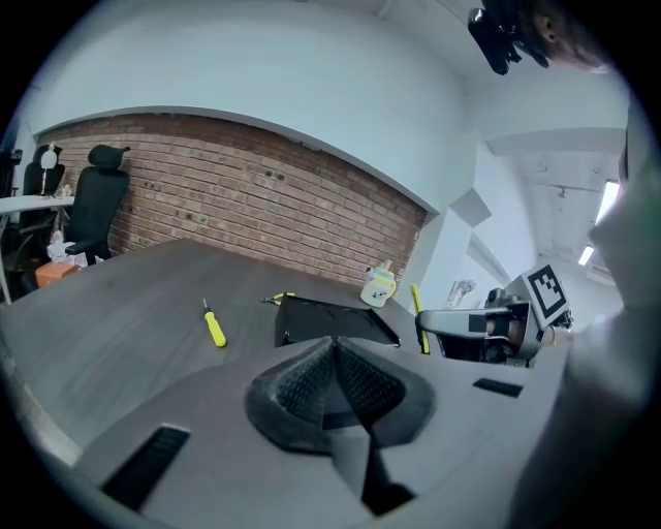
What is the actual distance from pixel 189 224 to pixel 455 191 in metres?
1.679

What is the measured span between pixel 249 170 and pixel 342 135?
0.525 metres

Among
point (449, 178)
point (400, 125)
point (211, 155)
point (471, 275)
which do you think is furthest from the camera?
point (471, 275)

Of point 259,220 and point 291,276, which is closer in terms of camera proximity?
point 291,276

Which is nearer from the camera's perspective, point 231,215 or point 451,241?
point 231,215

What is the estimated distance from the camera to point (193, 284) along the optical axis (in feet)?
1.096

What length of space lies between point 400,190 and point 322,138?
56.9cm

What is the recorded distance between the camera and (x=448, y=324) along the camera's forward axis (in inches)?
5.64

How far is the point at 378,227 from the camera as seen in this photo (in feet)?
3.293

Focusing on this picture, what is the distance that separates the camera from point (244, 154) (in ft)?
2.233

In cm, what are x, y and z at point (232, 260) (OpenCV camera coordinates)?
(-40.5, -0.7, 58.6)

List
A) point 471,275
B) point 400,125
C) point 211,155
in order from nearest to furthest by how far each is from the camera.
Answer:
point 211,155
point 400,125
point 471,275

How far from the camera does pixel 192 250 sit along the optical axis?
1.686 ft

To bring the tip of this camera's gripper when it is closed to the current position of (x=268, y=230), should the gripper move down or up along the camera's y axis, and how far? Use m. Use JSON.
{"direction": "up", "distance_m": 0.231}

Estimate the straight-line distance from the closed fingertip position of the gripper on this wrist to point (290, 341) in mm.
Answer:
140

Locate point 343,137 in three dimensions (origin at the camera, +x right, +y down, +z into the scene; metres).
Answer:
(0.066, -0.644, 0.676)

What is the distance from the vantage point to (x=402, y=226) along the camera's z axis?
105.3 cm

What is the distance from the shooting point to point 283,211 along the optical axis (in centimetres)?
82.3

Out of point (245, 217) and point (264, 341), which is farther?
point (245, 217)

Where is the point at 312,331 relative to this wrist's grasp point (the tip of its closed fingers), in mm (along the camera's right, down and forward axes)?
(-40, 66, 148)

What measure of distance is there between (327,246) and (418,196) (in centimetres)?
66.9

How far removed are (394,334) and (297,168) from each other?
88.5 centimetres

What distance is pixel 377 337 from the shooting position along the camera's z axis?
0.996 ft

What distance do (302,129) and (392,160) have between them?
527 mm

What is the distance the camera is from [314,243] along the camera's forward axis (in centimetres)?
91.8

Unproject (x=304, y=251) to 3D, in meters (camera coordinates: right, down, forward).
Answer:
(-0.157, -0.066, 0.914)

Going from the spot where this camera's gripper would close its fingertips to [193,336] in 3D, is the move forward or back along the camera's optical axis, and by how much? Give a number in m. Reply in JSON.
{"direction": "forward", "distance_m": 0.096}
